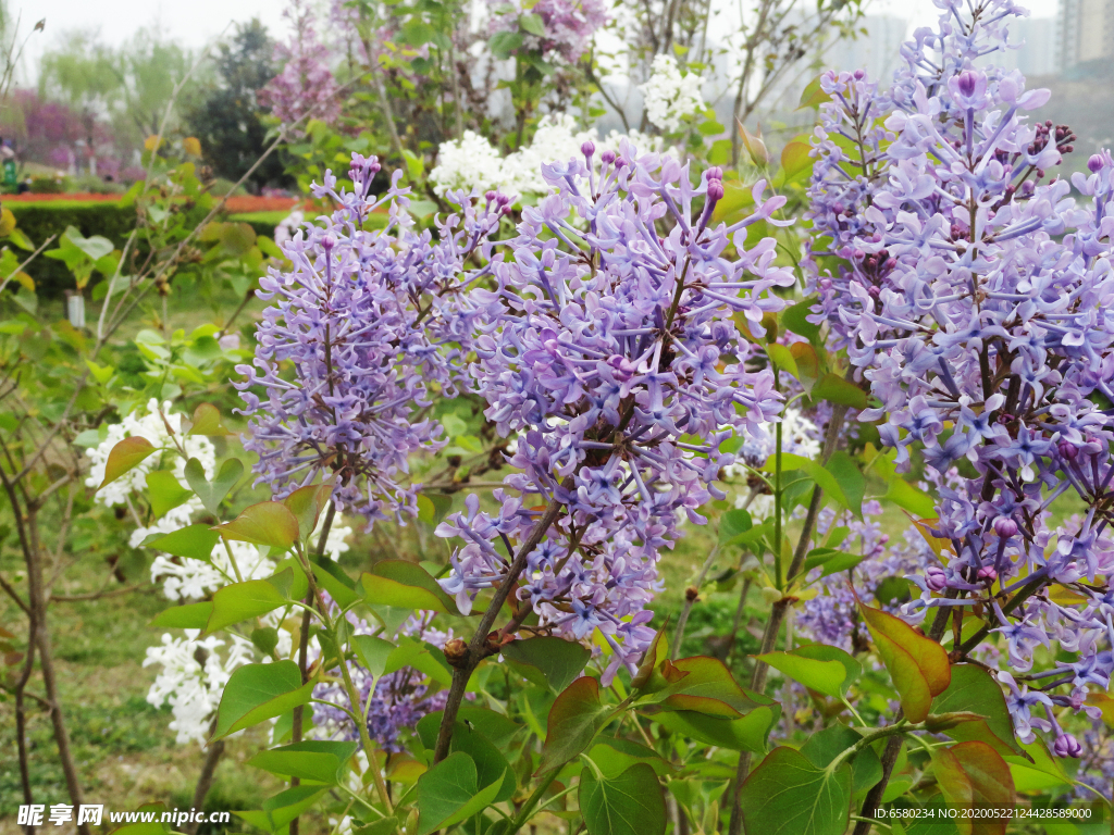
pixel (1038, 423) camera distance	33 cm
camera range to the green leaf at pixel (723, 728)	34 cm
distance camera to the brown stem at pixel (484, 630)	35 cm
